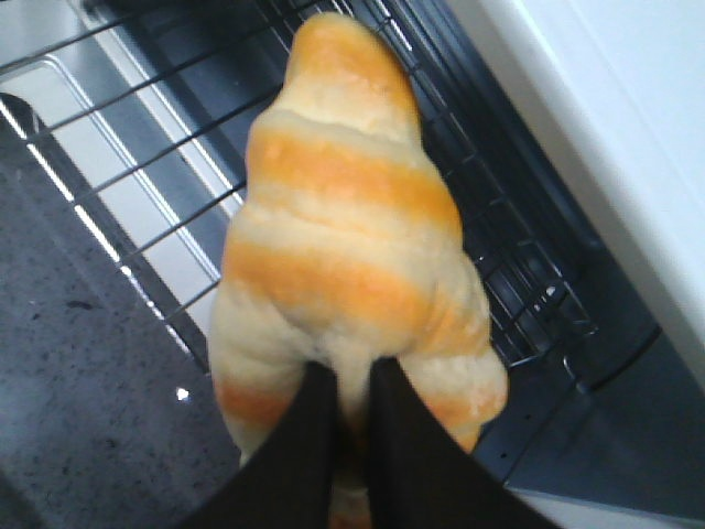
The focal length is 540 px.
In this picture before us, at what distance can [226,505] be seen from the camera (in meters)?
0.066

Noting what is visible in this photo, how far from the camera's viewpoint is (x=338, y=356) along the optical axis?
0.107 meters

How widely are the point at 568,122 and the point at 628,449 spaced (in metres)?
0.153

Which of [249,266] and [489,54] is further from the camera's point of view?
[249,266]

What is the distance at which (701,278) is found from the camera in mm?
102

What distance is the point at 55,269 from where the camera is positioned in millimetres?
226

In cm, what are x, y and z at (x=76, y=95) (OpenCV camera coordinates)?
(-10.3, -5.9, 20.8)

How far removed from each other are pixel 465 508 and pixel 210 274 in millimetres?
171

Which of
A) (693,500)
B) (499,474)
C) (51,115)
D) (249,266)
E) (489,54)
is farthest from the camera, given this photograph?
(499,474)

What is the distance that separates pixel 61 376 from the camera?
0.216 metres

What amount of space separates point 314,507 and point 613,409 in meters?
0.189

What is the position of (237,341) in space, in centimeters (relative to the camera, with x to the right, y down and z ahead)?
(-2.4, 1.9, 11.4)

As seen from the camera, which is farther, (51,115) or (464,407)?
(51,115)

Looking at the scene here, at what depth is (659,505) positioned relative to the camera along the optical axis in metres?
0.171

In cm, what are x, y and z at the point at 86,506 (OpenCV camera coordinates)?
(-9.9, 9.6, 20.6)

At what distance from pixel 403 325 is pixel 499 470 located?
6.02 inches

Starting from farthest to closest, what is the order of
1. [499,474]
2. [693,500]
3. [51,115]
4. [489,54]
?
[499,474] → [51,115] → [693,500] → [489,54]

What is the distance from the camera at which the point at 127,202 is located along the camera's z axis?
209 millimetres

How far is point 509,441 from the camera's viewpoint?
0.240 meters

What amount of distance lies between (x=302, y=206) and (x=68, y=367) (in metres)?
0.157

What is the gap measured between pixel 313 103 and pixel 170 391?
0.162 m

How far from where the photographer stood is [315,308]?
0.108 m
